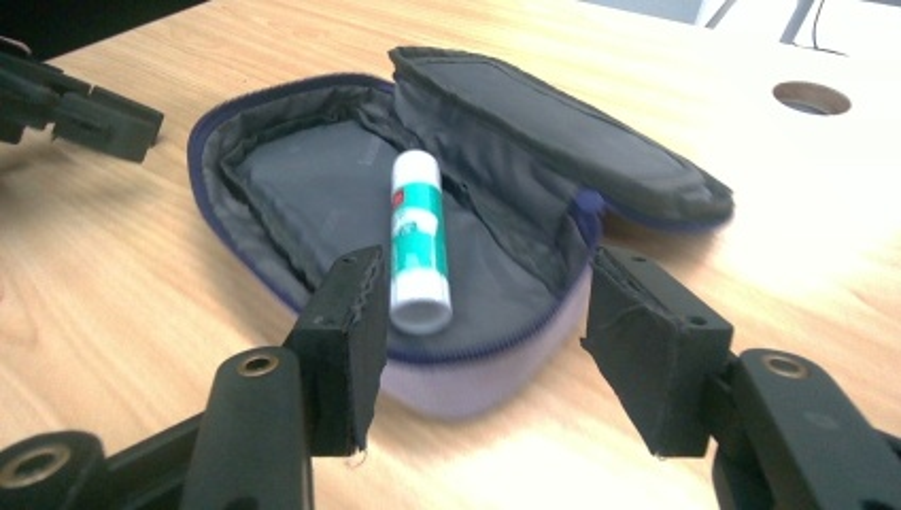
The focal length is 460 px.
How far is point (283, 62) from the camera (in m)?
0.387
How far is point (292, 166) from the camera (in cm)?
27.3
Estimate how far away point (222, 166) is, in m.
0.261
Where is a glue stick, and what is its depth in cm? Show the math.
Position in the image: (417, 241)
Edges: (392, 242), (445, 242)
Size in the image = 445 - 392 = 53 px
Physical size ≈ 2.4 cm
Distance = focal length * physical size / size in the image = 460 * 2.4 / 53 = 20.8 cm
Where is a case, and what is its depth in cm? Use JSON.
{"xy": [287, 200], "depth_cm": 25.3}
